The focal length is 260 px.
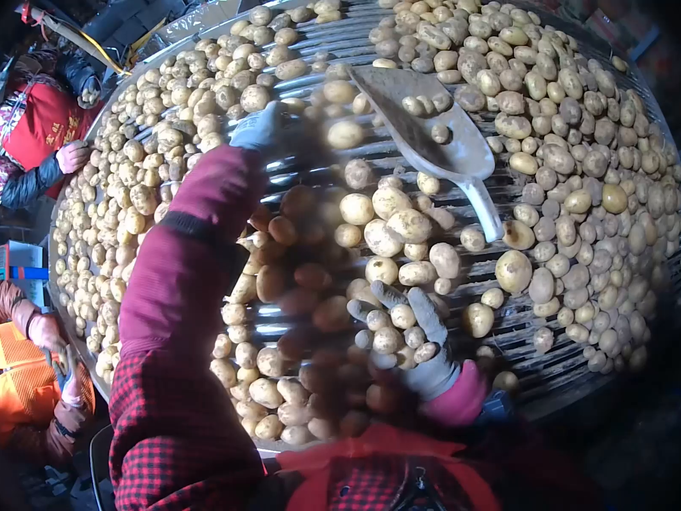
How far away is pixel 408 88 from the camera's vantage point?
37.5 cm

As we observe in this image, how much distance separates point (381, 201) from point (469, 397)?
0.911 ft

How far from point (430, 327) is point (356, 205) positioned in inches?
7.34

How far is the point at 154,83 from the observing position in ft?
1.529

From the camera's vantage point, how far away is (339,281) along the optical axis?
38.3 centimetres

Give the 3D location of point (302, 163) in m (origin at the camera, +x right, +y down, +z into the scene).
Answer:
(-0.062, -0.152, 0.410)

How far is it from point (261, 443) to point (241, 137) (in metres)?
0.494

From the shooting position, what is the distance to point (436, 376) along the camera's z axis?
276mm

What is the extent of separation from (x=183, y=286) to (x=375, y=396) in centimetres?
29.6

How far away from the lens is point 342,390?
1.180 feet

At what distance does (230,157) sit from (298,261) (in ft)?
0.580

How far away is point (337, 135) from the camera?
375 millimetres

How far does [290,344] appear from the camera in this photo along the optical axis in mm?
371

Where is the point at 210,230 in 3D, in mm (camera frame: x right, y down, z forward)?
(-130, -26, 239)

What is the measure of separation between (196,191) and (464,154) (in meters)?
0.380

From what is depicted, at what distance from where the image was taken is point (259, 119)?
0.316 m

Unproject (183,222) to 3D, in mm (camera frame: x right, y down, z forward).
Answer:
(-156, -33, 226)

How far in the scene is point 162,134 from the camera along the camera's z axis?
0.386 m
